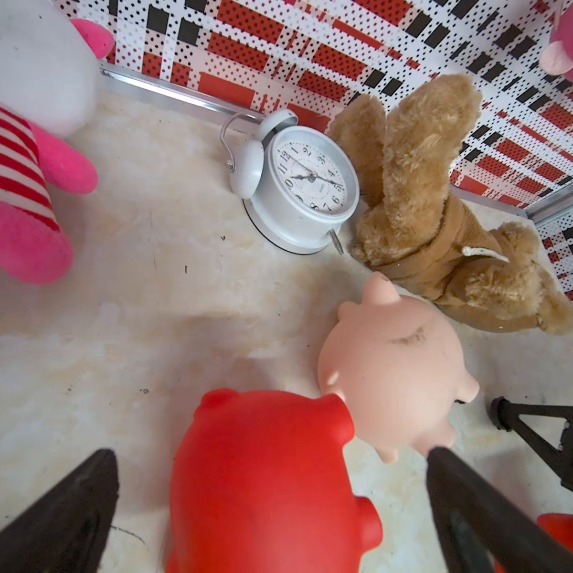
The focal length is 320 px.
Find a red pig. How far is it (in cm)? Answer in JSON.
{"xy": [263, 485], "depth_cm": 14.8}
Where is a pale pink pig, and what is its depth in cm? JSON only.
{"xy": [397, 371], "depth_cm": 22.5}
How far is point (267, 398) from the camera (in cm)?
18.1
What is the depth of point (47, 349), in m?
0.211
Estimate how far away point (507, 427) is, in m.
0.370
